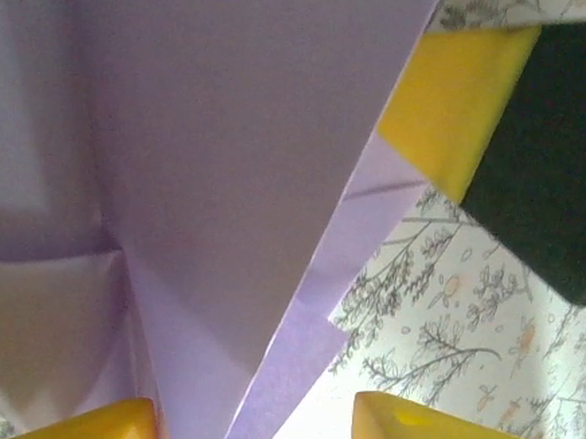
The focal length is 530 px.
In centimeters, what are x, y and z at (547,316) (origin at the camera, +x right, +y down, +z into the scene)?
(13.4, 5.1, 28.8)

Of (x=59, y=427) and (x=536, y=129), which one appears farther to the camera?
(x=536, y=129)

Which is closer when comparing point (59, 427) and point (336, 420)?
point (59, 427)

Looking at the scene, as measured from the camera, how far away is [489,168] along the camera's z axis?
103mm

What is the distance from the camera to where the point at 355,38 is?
67mm

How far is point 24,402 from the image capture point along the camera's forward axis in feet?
0.34

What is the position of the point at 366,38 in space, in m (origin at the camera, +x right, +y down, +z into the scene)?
(0.009, -0.022, 0.066)

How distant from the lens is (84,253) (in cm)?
10.3

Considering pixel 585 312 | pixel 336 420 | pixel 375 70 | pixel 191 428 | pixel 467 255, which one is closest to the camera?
pixel 375 70

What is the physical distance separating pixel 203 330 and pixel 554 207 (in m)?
0.07

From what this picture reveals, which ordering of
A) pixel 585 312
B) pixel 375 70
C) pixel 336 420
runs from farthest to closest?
1. pixel 585 312
2. pixel 336 420
3. pixel 375 70

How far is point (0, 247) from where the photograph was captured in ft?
0.30

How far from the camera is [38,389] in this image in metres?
0.10

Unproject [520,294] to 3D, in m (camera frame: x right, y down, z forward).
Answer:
(0.107, 0.036, 0.257)

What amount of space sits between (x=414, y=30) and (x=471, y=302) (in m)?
0.18

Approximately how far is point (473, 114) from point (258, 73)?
0.05 metres

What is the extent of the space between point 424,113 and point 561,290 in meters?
0.04

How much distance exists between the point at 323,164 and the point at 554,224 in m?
0.06

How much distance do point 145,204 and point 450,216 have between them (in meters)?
0.13

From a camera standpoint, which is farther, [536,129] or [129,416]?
[536,129]

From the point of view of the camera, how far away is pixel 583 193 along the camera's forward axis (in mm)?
102

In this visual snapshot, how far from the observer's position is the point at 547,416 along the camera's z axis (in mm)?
339

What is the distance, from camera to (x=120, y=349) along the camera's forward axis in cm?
11.3
